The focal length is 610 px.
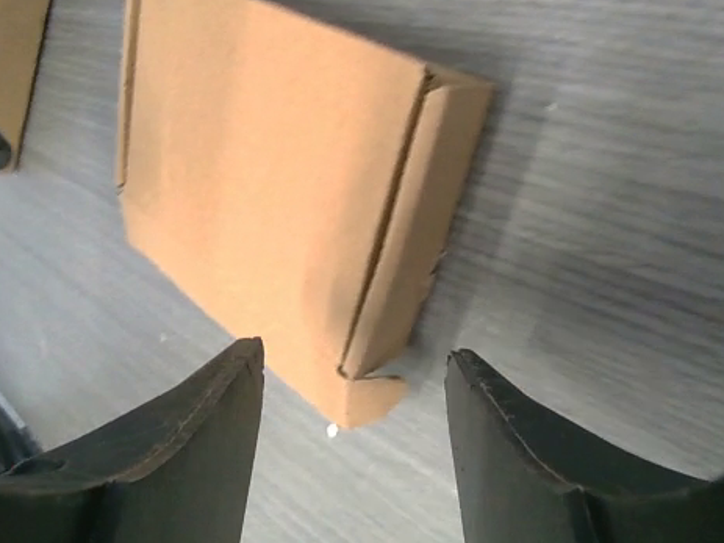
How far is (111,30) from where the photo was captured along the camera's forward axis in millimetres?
269

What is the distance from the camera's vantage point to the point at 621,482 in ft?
0.218

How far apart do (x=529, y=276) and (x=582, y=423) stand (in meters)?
0.039

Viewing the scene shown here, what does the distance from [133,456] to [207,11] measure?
14.3 cm

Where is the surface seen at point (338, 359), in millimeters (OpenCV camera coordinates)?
(-6, 24, 167)

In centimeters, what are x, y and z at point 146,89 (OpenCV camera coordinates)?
(-7.5, -6.3, 21.2)

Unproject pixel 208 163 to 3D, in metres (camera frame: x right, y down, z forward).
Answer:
(-0.048, -0.034, 0.194)

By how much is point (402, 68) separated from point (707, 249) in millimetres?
74

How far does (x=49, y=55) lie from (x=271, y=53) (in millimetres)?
212

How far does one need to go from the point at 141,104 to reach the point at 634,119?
16.4 cm

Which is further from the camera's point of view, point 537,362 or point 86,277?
point 86,277

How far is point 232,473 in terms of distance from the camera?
0.384ft

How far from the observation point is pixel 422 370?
183mm

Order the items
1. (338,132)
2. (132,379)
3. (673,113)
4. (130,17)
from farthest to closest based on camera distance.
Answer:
(132,379) → (130,17) → (338,132) → (673,113)

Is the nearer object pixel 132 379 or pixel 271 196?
pixel 271 196

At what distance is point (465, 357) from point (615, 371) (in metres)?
0.038

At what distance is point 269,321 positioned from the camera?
0.187 meters

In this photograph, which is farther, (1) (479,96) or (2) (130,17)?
(2) (130,17)

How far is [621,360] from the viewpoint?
14.1cm

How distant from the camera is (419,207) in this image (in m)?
0.145

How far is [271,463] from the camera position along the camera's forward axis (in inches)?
9.79

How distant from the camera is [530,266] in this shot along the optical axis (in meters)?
0.152

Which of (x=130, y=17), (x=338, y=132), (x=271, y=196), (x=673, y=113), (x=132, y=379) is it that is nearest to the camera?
(x=673, y=113)
